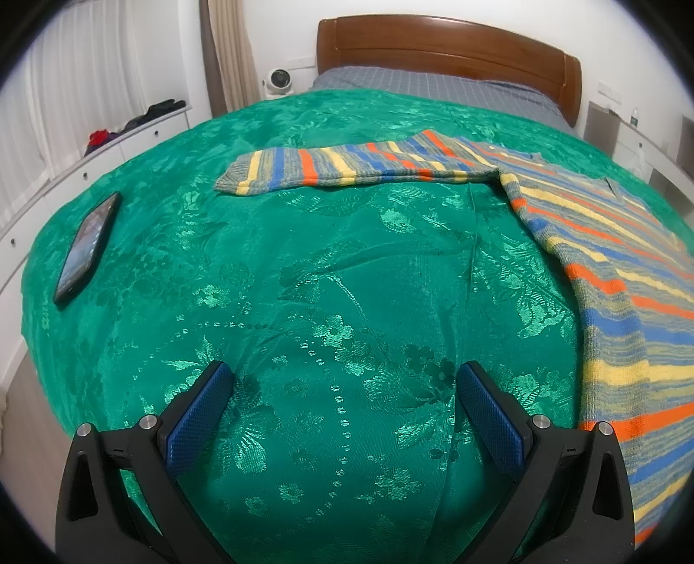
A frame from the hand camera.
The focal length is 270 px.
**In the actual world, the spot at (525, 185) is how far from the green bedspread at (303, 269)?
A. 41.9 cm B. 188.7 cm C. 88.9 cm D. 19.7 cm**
D. 19.7 cm

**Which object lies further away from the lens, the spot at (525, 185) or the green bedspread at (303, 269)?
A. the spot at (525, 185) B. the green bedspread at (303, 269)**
A. the spot at (525, 185)

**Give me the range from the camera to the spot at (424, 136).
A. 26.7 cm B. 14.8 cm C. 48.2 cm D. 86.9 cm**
A. 26.7 cm

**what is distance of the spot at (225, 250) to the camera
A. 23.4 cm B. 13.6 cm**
B. 13.6 cm

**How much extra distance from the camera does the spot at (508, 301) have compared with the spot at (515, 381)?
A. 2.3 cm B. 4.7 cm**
A. 2.3 cm

